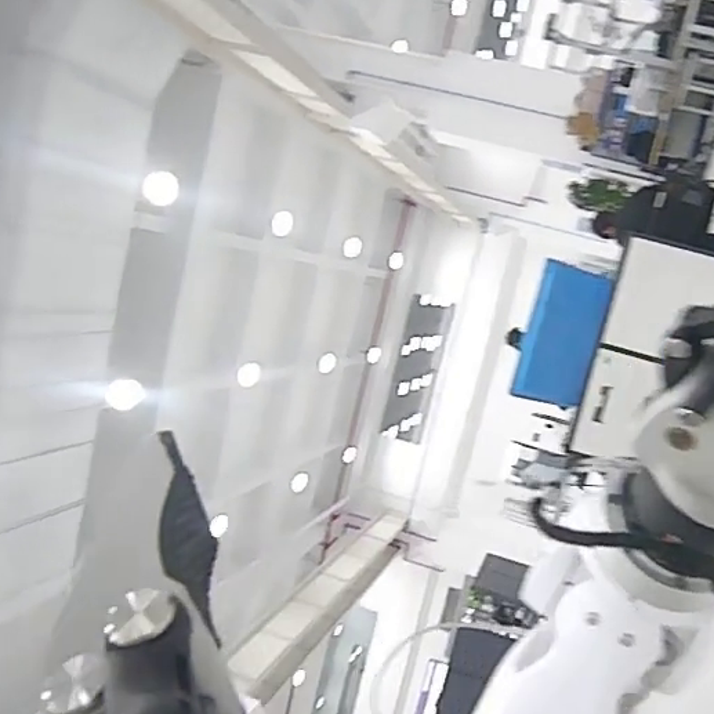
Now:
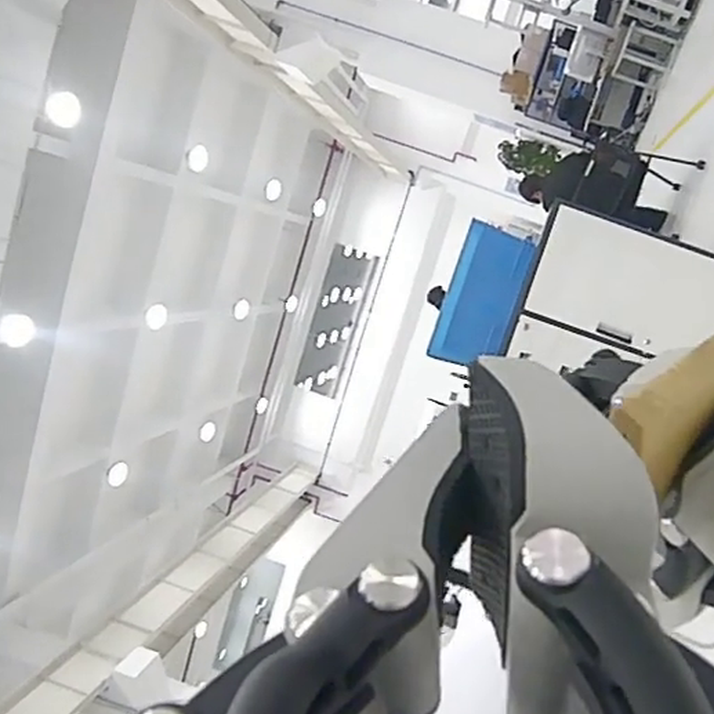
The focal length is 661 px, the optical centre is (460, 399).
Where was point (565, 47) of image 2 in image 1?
[627, 85]
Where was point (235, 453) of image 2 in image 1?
[326, 502]
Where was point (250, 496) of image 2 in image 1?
[342, 544]
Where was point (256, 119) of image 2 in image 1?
[334, 183]
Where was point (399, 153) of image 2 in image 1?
[471, 203]
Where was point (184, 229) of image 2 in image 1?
[270, 290]
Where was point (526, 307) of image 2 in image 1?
[605, 340]
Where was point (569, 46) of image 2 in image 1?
[631, 83]
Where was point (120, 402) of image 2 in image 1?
[217, 457]
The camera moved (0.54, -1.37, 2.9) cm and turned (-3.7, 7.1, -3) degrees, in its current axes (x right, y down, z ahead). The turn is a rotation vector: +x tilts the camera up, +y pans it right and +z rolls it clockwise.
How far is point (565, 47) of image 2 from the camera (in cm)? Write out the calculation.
Match in image 1: (627, 85)
Lens distortion: small
Corrected for the turn = (627, 85) rotated by (3.7, -7.1, 3) degrees = (563, 47)
Disparity in x = 563 - 565 = -2 px, too small to triangulate
Depth ≈ 604.5 cm
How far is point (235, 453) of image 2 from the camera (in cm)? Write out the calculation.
Match in image 1: (326, 502)
Lens distortion: small
Corrected for the turn = (326, 502) rotated by (3.7, -7.1, 3) degrees = (235, 452)
Disparity in y = 452 - 453 = -1 px, too small to triangulate
Depth ≈ 691.1 cm
